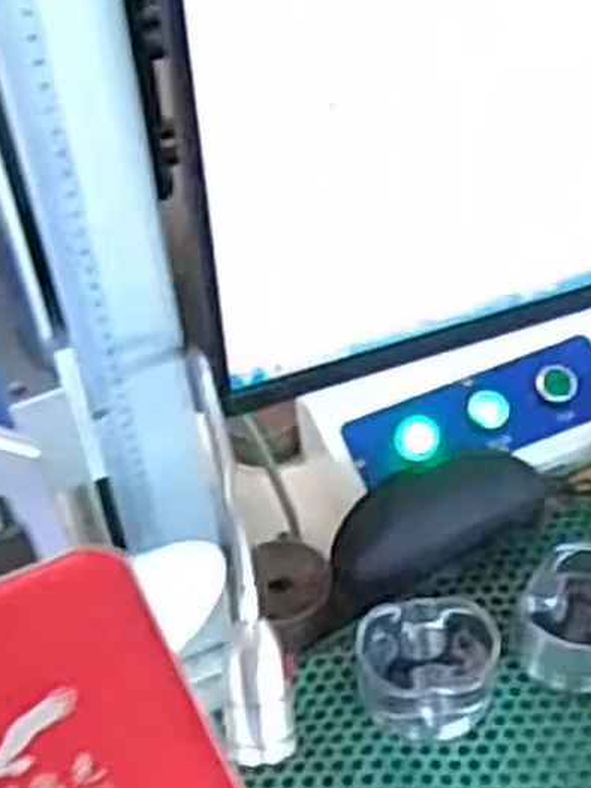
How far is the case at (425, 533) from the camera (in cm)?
80.1
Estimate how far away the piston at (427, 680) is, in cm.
72.3
